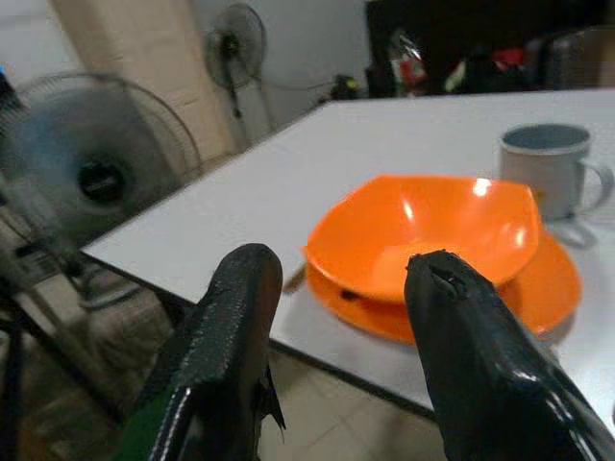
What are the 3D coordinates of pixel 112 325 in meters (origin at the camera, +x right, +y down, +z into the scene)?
(-0.452, 0.214, 0.894)

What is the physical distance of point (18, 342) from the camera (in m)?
0.81

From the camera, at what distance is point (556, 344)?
0.29m

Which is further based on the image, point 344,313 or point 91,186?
point 91,186

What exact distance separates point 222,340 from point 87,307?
40.78 inches

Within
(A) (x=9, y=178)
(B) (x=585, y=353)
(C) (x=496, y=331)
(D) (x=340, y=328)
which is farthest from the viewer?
(A) (x=9, y=178)

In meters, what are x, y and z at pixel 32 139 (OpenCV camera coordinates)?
(-0.589, -0.195, 0.824)

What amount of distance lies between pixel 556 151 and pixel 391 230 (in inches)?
6.61

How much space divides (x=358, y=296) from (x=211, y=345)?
0.939ft

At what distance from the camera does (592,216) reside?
0.40 metres

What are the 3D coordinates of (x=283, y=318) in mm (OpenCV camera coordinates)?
(-25, 81, 367)

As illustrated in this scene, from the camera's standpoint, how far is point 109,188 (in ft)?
2.85

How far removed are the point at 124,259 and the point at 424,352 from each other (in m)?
0.54

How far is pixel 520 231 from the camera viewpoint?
0.31 m

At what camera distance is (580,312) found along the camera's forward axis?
0.31 metres

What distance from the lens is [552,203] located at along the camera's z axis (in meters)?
0.39

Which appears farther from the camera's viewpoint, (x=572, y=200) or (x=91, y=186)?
(x=91, y=186)

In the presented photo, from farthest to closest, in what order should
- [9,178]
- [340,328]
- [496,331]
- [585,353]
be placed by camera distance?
[9,178] > [340,328] > [585,353] > [496,331]

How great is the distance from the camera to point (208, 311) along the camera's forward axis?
2.67 inches

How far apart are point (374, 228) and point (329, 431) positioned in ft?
2.29

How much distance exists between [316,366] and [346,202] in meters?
0.17

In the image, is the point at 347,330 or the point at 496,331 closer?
the point at 496,331

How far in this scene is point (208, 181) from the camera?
2.356ft
